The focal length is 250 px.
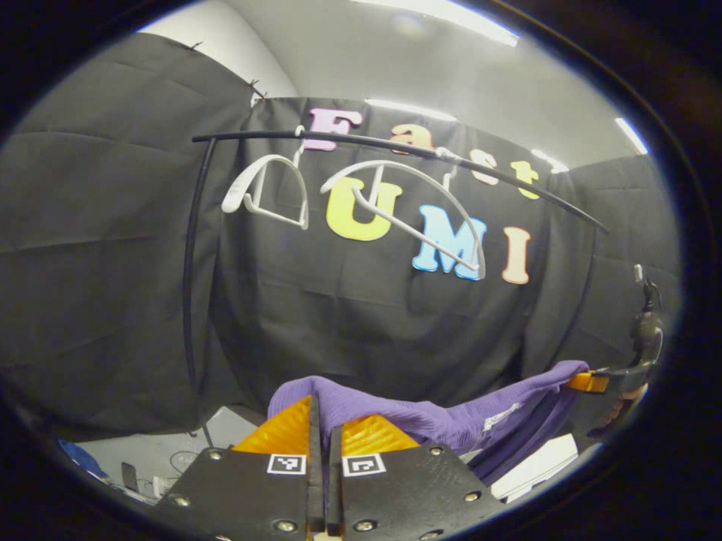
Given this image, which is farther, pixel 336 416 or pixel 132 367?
pixel 132 367

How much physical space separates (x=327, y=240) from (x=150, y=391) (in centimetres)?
104.2

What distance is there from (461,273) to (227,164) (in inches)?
47.53

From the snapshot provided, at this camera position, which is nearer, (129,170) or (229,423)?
(129,170)

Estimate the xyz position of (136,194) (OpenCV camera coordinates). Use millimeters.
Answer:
(-730, -302, 495)

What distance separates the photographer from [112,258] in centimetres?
44.5

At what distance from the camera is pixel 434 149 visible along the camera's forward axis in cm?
104.0

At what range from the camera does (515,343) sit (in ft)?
3.421

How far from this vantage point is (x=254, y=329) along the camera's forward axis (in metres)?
0.905

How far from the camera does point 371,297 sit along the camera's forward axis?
0.946 metres

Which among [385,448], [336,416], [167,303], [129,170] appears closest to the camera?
[385,448]

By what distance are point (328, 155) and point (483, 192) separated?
30.90 inches

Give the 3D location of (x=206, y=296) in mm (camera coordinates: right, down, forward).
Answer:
(-647, 126, 855)

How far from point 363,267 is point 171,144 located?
0.973m

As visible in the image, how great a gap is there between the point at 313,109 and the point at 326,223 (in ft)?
2.566

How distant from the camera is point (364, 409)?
10.8 centimetres

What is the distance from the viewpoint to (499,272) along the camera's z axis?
99.8 cm

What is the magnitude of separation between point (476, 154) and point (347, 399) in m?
1.375

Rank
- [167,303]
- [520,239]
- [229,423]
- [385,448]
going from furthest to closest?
[520,239]
[229,423]
[167,303]
[385,448]

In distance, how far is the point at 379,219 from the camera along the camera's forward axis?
3.356 feet

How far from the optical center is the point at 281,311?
912 mm

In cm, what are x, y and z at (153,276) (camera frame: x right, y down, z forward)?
(-72.5, 2.1, 61.4)

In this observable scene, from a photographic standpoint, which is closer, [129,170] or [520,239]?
[129,170]
